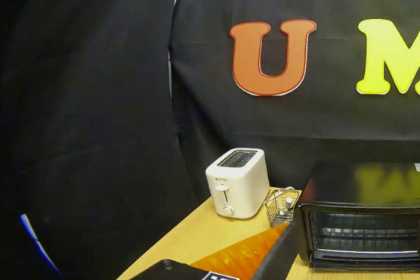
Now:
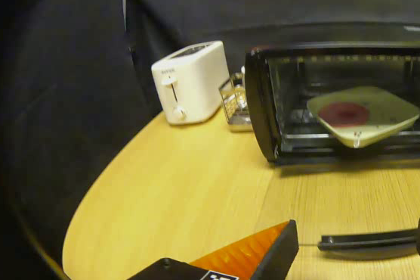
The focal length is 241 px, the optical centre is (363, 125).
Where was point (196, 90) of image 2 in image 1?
[244, 196]
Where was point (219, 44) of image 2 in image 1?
[261, 153]
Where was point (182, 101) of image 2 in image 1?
[231, 202]
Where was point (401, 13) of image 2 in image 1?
[419, 130]
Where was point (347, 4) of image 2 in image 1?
[372, 121]
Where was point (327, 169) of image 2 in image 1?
[348, 270]
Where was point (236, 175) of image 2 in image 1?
hidden
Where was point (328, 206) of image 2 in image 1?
out of view
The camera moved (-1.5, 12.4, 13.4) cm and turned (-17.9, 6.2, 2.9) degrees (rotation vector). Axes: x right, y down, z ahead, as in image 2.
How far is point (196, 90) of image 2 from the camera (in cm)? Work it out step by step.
Same point in image 1: (244, 196)
Lens distortion: too large to triangulate
Depth ~ 38.1 cm
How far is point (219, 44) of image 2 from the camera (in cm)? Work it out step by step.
Same point in image 1: (261, 153)
Lens distortion: too large to triangulate
Depth ~ 47.7 cm
